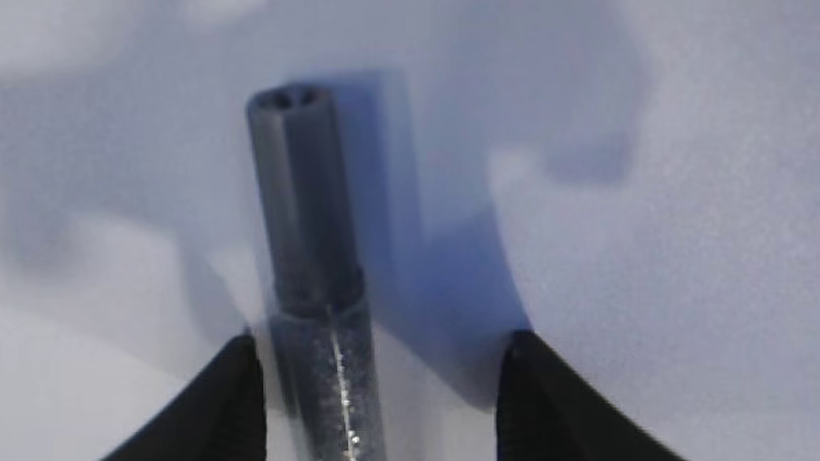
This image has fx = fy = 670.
### I need to line up with the glitter glue pen. How far sideways?
Best guess: 9 mm left.

### How far does the glitter glue pen lie from the point of view of this shot?
It's about 107 mm away.

